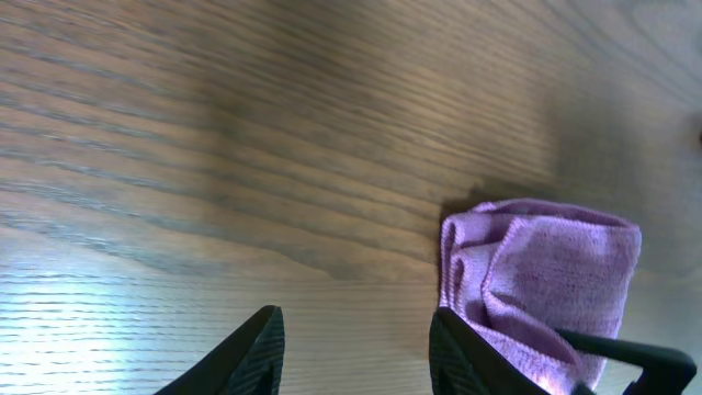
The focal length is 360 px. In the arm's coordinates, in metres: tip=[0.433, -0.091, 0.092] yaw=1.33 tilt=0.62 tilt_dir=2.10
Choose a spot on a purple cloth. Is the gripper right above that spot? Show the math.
Purple cloth: at (540, 257)
Where the gripper would land: (263, 256)
Offset right in the image ≈ 0.156 m
Offset up in the image ≈ -0.006 m
Image right, in the arm's axes = (cos(yaw), sin(yaw)) = (cos(1.33), sin(1.33)) = (0.238, 0.971)
Image up, in the arm's axes = (-sin(yaw), cos(yaw)) = (-0.971, 0.238)
Move = offset right * image right + offset up * image up = 0.156 * (0.238, 0.971) + (-0.006) * (-0.971, 0.238) = (0.043, 0.150) m
Target = tip + move = (0.433, -0.091) + (0.043, 0.150) = (0.476, 0.059) m
Length of the move = sqrt(0.043^2 + 0.150^2) = 0.156 m
Lined up (within 0.02 m)? 0.156 >= 0.02, so no
